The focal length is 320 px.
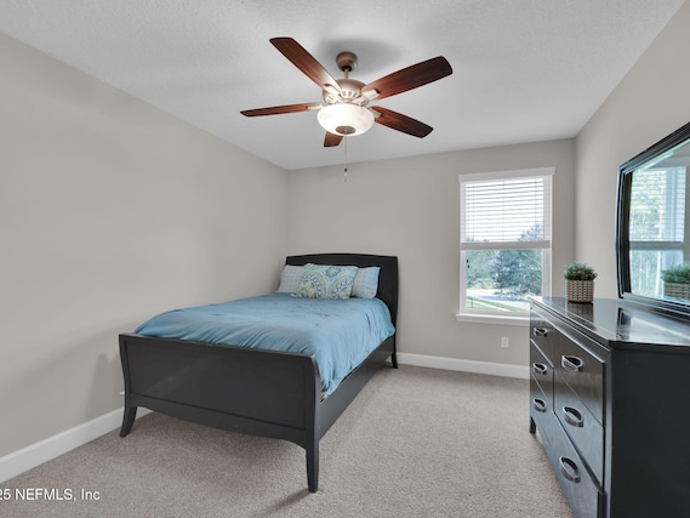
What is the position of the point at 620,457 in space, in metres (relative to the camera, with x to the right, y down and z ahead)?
(0.86, 0.62, 0.96)

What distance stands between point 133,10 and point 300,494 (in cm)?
255

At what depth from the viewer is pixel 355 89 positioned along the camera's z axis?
5.62 feet

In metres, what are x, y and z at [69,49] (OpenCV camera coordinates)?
(-1.60, -1.22, 1.90)

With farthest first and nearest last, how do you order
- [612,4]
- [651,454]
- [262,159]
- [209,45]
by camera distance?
[262,159] → [209,45] → [612,4] → [651,454]

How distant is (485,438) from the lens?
83.1 inches

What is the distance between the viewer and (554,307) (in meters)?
1.67

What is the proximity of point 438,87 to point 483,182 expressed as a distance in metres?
1.47

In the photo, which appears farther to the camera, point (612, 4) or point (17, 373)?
point (17, 373)

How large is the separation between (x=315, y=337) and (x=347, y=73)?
1597mm

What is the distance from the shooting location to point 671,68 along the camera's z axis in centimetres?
151

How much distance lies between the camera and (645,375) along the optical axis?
0.94 m

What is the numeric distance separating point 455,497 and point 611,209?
210cm

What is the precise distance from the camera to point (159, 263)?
263 cm

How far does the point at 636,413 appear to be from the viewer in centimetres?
95

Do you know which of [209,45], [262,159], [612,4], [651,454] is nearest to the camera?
[651,454]

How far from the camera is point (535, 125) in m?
2.75

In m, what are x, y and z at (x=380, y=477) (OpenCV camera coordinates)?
(0.20, 1.21, 1.76)

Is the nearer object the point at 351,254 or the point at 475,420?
the point at 475,420

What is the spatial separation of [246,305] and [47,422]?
4.61 feet

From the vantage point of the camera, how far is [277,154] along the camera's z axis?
363cm

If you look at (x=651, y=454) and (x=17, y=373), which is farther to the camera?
(x=17, y=373)

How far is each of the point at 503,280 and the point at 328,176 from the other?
2.39 m
